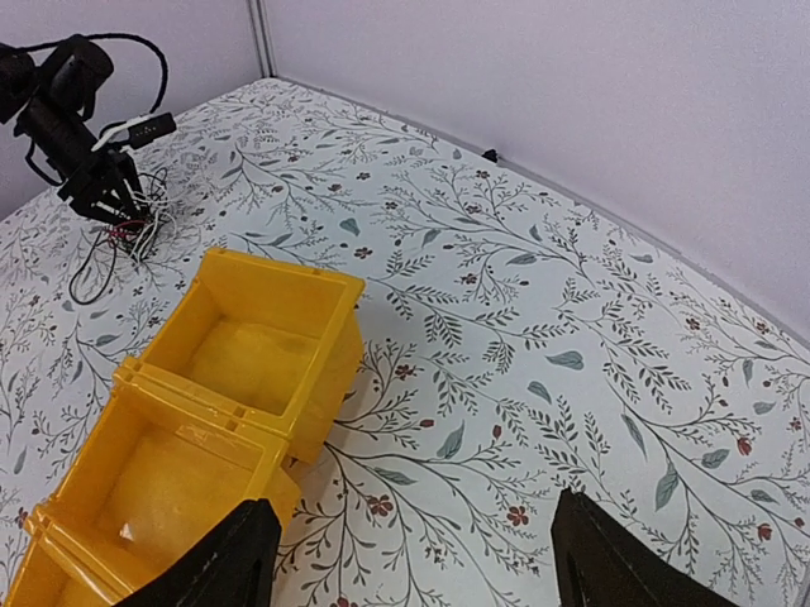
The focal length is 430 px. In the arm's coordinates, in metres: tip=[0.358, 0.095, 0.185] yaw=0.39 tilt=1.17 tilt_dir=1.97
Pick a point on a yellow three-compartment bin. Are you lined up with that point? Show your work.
Yellow three-compartment bin: at (266, 388)
Where the gripper would land if it went straight down: (416, 580)
Offset right in the picture ≈ -0.114 m
Offset up in the picture ≈ 0.140 m
Picture right, in the arm's axes = (cos(yaw), sin(yaw)) = (cos(0.39), sin(0.39)) = (0.925, 0.380)
Picture up, in the arm's axes = (-sin(yaw), cos(yaw)) = (-0.380, 0.925)
Move = offset right × picture right + offset up × picture up = -0.114 × (0.925, 0.380) + 0.140 × (-0.380, 0.925) = (-0.159, 0.086) m
Goal = tip + move = (0.358, 0.095) + (-0.159, 0.086) = (0.199, 0.181) m
Length of the move = √((-0.159)² + 0.086²) = 0.181 m
Lined up (within 0.02 m)? 0.181 ≥ 0.02, so no
